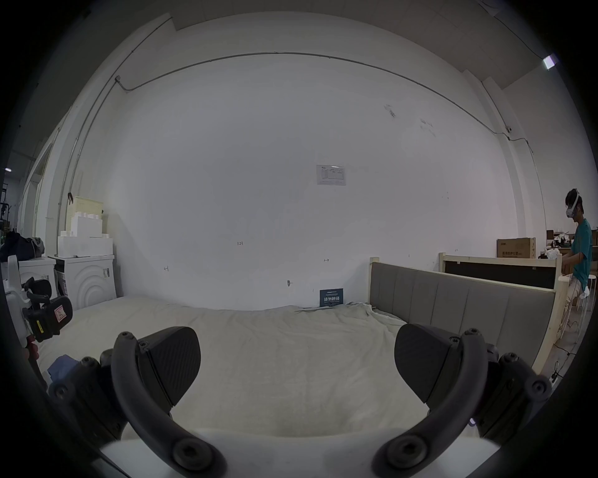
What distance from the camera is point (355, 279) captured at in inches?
50.13

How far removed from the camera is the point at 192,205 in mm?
1177

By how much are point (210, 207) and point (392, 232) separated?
142.8 centimetres

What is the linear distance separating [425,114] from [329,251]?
6.858 ft

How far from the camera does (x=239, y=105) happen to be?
4.030 feet

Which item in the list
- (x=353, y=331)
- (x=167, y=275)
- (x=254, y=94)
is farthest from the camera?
(x=254, y=94)

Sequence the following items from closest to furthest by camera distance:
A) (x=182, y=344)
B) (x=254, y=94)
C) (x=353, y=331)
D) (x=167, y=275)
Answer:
1. (x=182, y=344)
2. (x=353, y=331)
3. (x=167, y=275)
4. (x=254, y=94)

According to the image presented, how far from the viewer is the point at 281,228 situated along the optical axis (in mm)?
1235

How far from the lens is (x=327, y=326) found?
0.856 metres

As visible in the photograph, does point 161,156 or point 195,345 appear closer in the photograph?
point 195,345

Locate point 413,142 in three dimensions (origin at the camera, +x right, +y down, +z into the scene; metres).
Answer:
(1.151, -0.978, 1.377)

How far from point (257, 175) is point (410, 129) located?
64.50 inches

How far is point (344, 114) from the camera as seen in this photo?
1.312 meters

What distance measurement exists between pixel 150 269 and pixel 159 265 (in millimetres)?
118

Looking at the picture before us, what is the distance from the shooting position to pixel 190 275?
1159 millimetres

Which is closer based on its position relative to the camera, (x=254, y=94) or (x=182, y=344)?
(x=182, y=344)

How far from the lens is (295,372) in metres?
0.493

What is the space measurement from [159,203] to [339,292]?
5.277 ft

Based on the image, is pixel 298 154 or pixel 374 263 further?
pixel 298 154

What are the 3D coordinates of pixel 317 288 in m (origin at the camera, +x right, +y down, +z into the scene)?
(0.133, 0.351, 1.245)

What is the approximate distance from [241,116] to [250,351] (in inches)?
65.17

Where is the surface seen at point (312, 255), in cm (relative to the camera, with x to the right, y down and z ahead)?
(9.5, 11.0, 125.0)

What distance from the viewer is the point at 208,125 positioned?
1200 millimetres
